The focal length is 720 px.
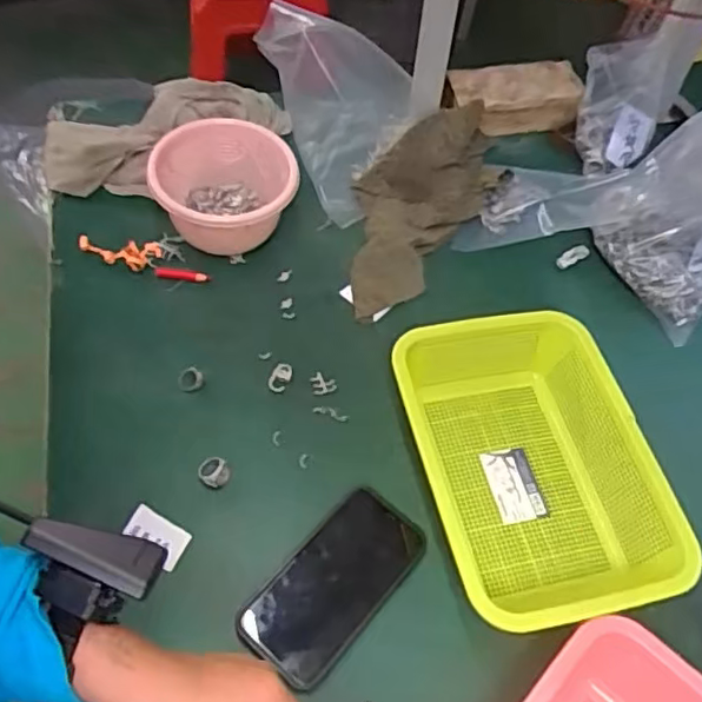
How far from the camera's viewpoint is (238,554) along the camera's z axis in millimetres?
589

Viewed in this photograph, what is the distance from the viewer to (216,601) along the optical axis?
1.857 feet

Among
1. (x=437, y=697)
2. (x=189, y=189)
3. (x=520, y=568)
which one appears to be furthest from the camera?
(x=189, y=189)

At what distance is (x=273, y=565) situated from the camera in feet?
1.915

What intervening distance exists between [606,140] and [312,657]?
661 millimetres

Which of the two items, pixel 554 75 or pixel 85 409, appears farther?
pixel 554 75

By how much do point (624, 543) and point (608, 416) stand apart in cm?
11.1

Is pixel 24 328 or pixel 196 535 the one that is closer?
pixel 196 535

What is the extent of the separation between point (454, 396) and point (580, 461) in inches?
5.19

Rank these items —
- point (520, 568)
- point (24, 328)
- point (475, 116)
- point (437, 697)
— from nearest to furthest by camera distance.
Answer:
point (437, 697)
point (520, 568)
point (475, 116)
point (24, 328)

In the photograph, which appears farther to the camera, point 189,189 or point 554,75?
point 554,75

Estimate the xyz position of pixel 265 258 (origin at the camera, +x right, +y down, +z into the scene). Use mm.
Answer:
(-89, -97, 753)

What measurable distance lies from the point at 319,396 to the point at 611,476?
0.274 m

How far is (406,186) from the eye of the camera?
0.816m

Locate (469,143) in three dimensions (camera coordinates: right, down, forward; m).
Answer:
(0.141, -0.247, 0.853)

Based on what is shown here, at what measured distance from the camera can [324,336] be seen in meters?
0.716

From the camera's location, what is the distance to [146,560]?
37.8 cm

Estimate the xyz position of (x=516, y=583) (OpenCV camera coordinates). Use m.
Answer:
(0.136, 0.191, 0.599)

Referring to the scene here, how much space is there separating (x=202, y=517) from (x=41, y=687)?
0.247m

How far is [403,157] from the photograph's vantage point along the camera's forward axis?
0.816 meters

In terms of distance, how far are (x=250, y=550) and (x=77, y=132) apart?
501 mm

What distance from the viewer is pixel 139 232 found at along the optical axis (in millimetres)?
759

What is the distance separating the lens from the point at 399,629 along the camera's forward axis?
574mm
